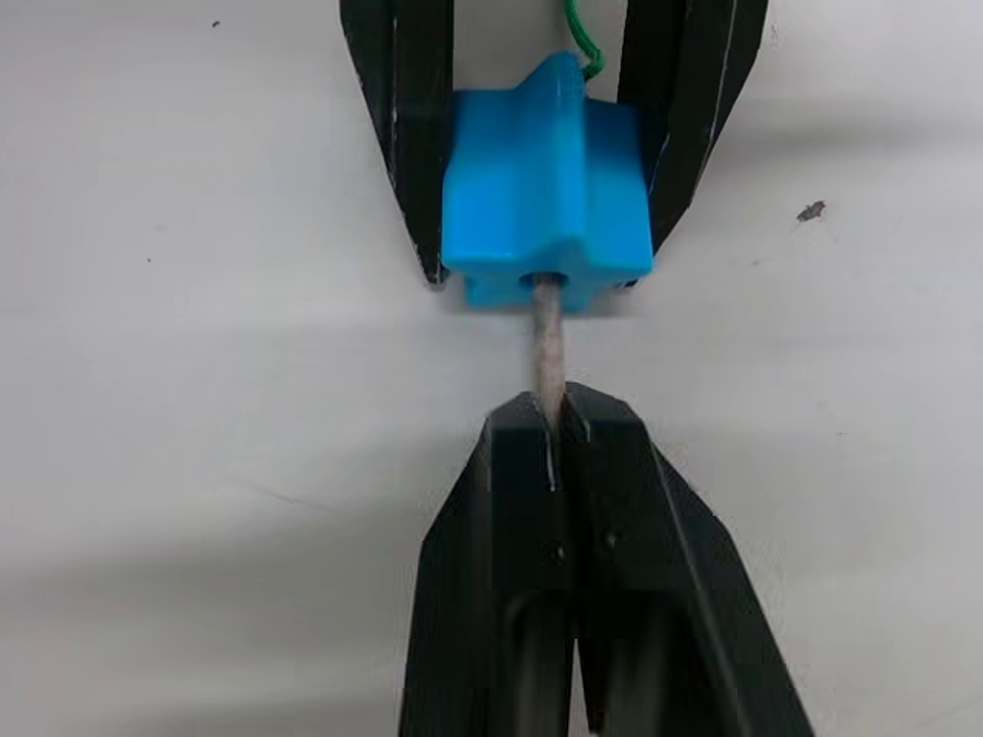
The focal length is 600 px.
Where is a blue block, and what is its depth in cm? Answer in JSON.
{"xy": [544, 180], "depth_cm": 8.4}
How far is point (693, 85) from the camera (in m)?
0.086
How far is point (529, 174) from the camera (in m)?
0.086
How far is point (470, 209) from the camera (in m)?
0.088
